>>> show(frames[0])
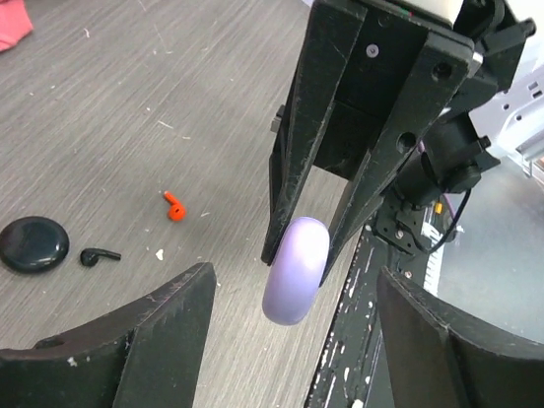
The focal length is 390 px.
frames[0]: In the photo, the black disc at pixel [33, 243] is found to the left of the gripper.
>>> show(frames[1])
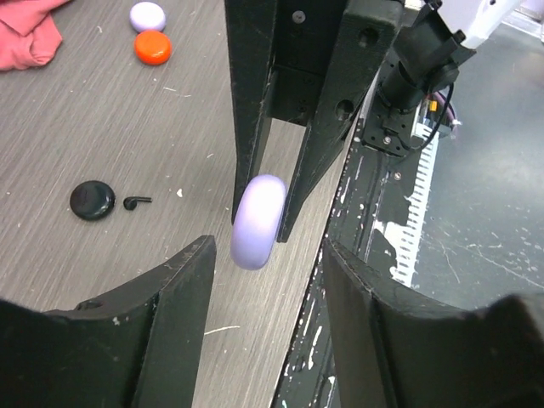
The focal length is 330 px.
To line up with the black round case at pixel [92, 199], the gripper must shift left.
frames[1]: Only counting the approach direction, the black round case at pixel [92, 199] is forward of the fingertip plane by 0.165 metres.
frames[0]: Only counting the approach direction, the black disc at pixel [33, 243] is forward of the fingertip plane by 0.100 metres.
